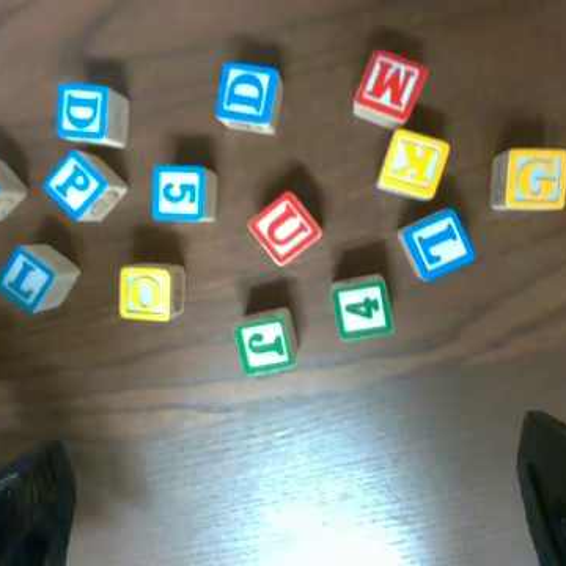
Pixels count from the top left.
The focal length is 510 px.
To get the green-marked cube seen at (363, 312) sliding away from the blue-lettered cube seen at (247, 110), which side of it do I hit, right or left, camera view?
left

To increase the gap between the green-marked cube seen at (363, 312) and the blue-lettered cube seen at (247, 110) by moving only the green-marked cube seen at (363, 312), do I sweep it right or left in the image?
right

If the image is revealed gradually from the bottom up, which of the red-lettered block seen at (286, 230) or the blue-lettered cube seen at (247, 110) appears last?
the blue-lettered cube

